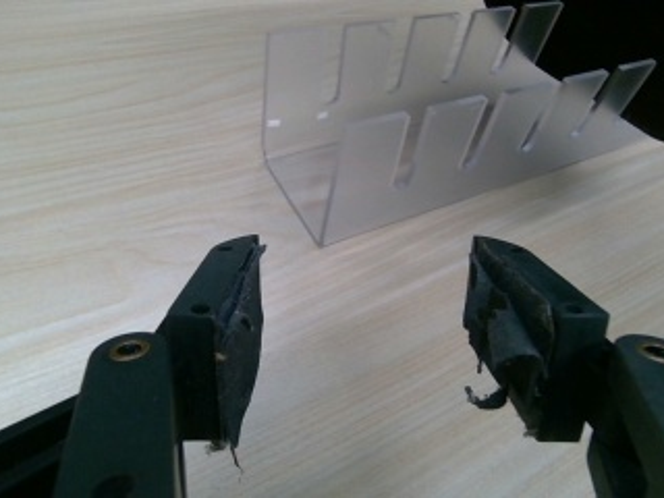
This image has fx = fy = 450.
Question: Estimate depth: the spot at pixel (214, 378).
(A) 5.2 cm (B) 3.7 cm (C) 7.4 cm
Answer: C

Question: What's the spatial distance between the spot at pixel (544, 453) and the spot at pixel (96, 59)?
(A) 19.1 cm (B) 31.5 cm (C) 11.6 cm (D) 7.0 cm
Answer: B

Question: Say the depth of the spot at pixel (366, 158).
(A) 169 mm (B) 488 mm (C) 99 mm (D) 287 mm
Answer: A

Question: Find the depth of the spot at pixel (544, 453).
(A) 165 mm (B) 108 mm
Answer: A

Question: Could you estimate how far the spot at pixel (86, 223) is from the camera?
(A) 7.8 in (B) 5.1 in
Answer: A

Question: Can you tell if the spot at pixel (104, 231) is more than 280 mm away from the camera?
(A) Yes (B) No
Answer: B

